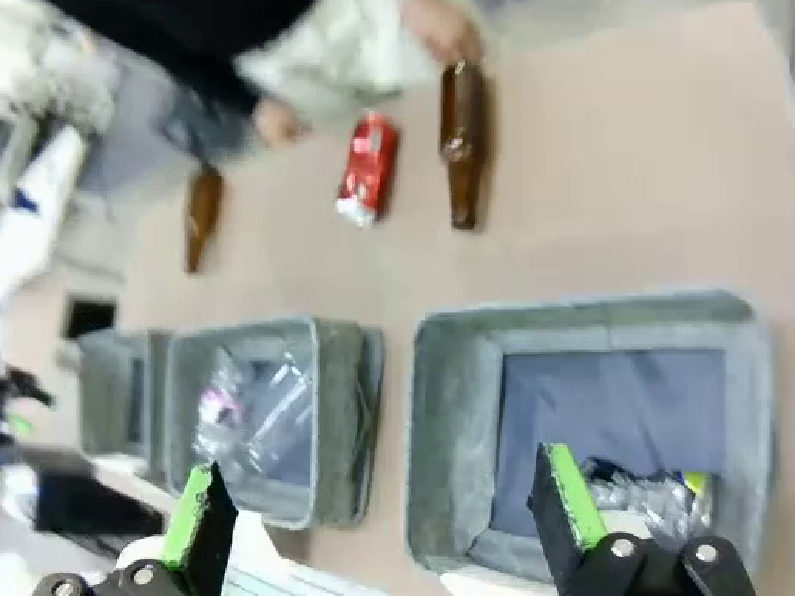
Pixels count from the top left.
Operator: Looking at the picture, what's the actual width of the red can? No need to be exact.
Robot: That'd be about 5 cm.
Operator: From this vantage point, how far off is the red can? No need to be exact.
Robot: I'd estimate 64 cm.
